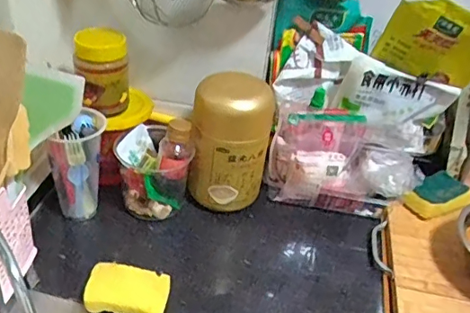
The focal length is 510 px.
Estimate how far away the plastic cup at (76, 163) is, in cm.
71.9
